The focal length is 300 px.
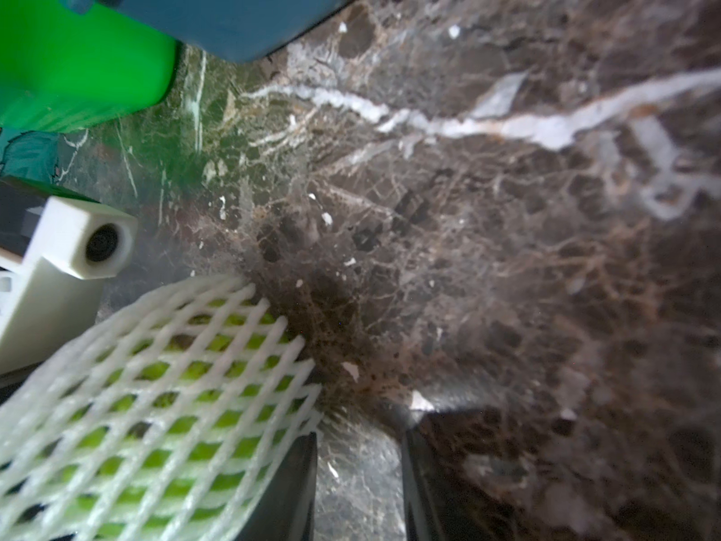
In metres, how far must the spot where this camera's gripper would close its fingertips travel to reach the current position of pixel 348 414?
0.019

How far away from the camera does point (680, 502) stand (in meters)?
0.060

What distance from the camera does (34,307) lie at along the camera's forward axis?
13.5 cm

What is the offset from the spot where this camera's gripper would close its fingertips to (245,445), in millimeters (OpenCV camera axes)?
(-36, -1, 1)

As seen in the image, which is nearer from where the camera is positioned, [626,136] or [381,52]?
[626,136]

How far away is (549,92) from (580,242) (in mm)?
34

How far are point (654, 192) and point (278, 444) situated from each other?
11.9cm

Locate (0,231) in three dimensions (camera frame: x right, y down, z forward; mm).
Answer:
(-159, -16, 131)

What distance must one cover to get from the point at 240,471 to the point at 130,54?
0.214m

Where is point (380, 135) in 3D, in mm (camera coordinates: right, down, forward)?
(7, -43, 104)

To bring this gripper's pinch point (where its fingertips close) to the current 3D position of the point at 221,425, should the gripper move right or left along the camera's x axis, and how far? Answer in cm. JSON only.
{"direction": "left", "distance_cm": 4.2}

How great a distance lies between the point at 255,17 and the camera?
0.108 metres

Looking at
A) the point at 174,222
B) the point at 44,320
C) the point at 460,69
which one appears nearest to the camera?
the point at 460,69

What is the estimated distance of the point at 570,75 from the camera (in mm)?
72

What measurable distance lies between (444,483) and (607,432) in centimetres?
3.8

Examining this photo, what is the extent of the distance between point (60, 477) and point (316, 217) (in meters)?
0.107

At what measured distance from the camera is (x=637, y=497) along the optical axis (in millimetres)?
64

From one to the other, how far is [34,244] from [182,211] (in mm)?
76

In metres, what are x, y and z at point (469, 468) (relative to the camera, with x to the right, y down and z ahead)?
(0.031, 0.052, 0.085)

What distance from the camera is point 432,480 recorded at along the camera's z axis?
7.0 centimetres

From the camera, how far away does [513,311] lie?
3.11 inches

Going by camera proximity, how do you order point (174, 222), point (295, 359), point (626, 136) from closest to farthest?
point (626, 136), point (295, 359), point (174, 222)

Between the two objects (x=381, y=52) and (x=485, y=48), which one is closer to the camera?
(x=485, y=48)

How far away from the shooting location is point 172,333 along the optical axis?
0.325 ft

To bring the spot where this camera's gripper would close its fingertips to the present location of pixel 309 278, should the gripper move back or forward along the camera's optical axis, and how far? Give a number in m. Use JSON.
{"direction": "forward", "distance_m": 0.031}

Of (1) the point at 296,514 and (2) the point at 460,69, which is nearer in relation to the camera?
(1) the point at 296,514

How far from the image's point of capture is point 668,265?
62 mm
